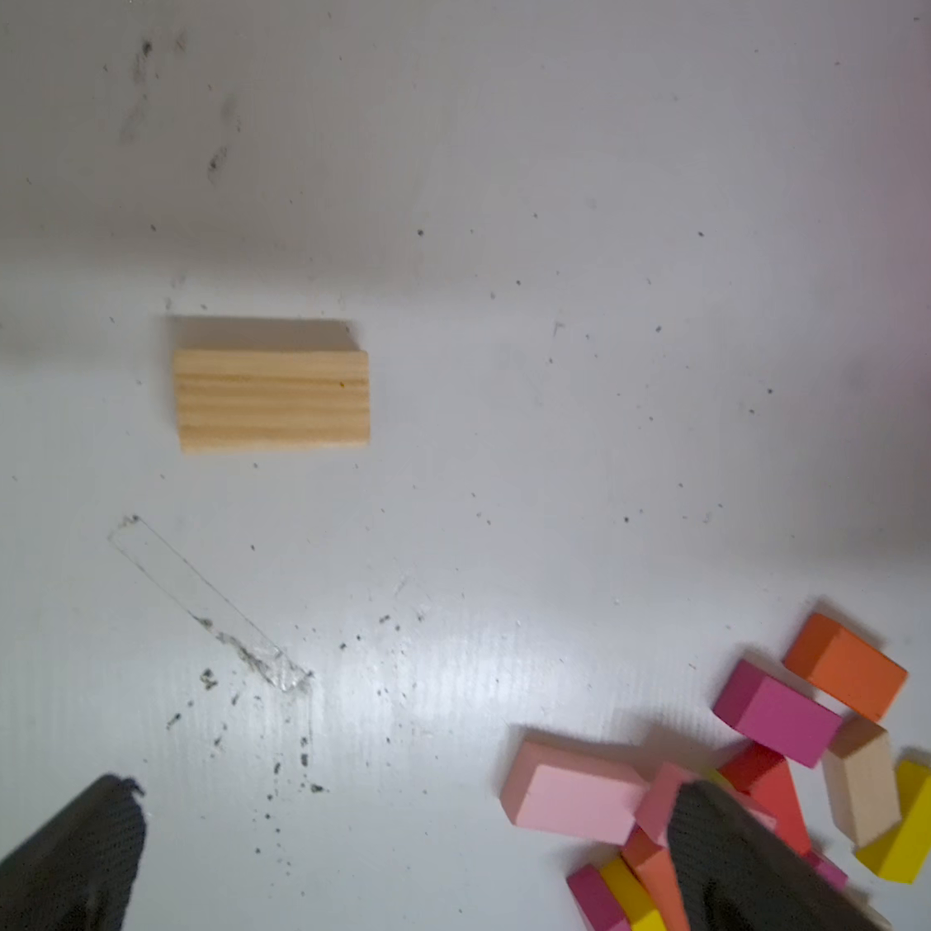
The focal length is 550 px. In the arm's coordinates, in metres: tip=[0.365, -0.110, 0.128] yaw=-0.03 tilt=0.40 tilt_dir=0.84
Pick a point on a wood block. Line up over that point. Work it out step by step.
Wood block: pixel (255, 400)
Going straight down, the gripper lands at: (328, 584)
Error right in the picture ≈ -0.023 m
Error up in the picture ≈ 0.063 m
Picture right, in the arm's axes = (cos(yaw), sin(yaw)) = (cos(-0.03), sin(-0.03)) = (1.000, -0.030)
Picture up, in the arm's axes = (-sin(yaw), cos(yaw)) = (0.030, 1.000)
Move = error right × picture right + error up × picture up = -0.023 × (1.000, -0.030) + 0.063 × (0.030, 1.000) = (-0.021, 0.064) m
Target = tip + move = (0.365, -0.110) + (-0.021, 0.064) = (0.344, -0.046) m
Length of the move = √((-0.021)² + 0.064²) = 0.067 m
Lined up before moving (within 0.02 m)? 0.067 ≥ 0.02, so no
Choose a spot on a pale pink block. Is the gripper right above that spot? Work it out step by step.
Pale pink block: pixel (569, 792)
Going straight down, the gripper lands at: (328, 584)
Error right in the picture ≈ 0.098 m
Error up in the picture ≈ -0.092 m
Picture right, in the arm's axes = (cos(yaw), sin(yaw)) = (cos(-0.03), sin(-0.03)) = (1.000, -0.030)
Picture up, in the arm's axes = (-sin(yaw), cos(yaw)) = (0.030, 1.000)
Move = error right × picture right + error up × picture up = 0.098 × (1.000, -0.030) + (-0.092) × (0.030, 1.000) = (0.095, -0.095) m
Target = tip + move = (0.365, -0.110) + (0.095, -0.095) = (0.460, -0.205) m
Length of the move = √(0.095² + (-0.095)²) = 0.134 m
Lined up (within 0.02 m)? 0.134 ≥ 0.02, so no
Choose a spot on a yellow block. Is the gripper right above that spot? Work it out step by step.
Yellow block: pixel (899, 854)
Going straight down, the gripper lands at: (328, 584)
Error right in the picture ≈ 0.304 m
Error up in the picture ≈ -0.168 m
Picture right, in the arm's axes = (cos(yaw), sin(yaw)) = (cos(-0.03), sin(-0.03)) = (1.000, -0.030)
Picture up, in the arm's axes = (-sin(yaw), cos(yaw)) = (0.030, 1.000)
Move = error right × picture right + error up × picture up = 0.304 × (1.000, -0.030) + (-0.168) × (0.030, 1.000) = (0.299, -0.177) m
Target = tip + move = (0.365, -0.110) + (0.299, -0.177) = (0.664, -0.287) m
Length of the move = √(0.299² + (-0.177)²) = 0.347 m
Lined up (within 0.02 m)? 0.347 ≥ 0.02, so no
